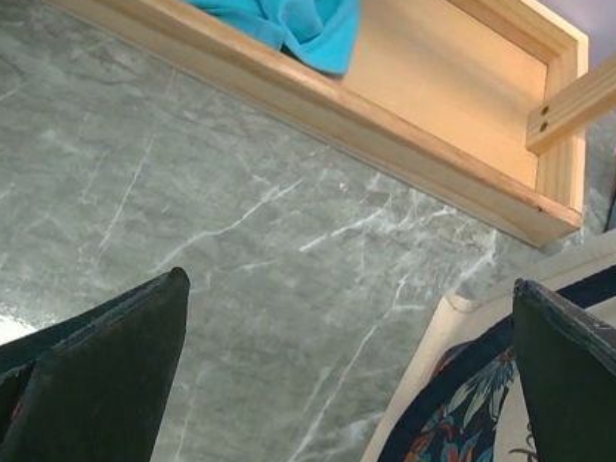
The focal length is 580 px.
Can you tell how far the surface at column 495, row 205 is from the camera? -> Approximately 18.7 in.
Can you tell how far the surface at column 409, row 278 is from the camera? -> Approximately 17.8 in.
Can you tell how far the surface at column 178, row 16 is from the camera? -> Approximately 15.1 in.
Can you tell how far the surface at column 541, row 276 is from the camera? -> Approximately 13.8 in.
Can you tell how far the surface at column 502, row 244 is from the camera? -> Approximately 19.8 in.
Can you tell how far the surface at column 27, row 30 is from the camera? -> Approximately 15.6 in.
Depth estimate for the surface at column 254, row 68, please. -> Approximately 16.0 in.
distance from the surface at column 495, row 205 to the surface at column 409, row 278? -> Approximately 3.9 in.
